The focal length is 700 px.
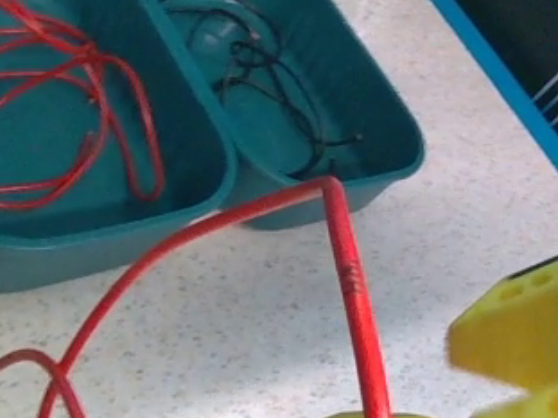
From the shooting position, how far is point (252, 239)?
456 mm

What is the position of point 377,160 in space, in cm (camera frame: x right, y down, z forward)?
(7.5, -3.7, 52.2)

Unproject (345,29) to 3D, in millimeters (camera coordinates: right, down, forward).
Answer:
(52, -139, 537)

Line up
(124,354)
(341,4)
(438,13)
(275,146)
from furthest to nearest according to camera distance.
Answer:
(438,13) → (341,4) → (275,146) → (124,354)

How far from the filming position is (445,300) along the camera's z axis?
1.653ft

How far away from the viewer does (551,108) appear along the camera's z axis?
766 mm

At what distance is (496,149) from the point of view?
26.26 inches

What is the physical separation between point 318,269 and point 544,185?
31.8 cm

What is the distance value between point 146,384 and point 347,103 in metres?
0.274

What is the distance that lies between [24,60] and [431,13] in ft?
1.578

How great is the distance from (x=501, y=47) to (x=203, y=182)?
537 mm

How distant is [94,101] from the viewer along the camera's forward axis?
0.457 metres

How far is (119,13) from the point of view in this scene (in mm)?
458

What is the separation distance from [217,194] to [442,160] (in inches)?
11.68

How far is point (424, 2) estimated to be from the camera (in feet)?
2.574

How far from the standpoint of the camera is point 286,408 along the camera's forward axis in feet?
1.290

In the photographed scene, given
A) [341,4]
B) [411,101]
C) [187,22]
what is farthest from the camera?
[341,4]

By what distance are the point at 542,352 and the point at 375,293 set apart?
0.244 metres

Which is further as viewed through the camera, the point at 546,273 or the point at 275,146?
the point at 275,146

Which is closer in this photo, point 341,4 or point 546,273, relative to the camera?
point 546,273

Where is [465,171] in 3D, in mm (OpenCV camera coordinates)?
(169, -34, 617)

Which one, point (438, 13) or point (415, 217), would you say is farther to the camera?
point (438, 13)

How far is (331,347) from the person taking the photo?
433 millimetres
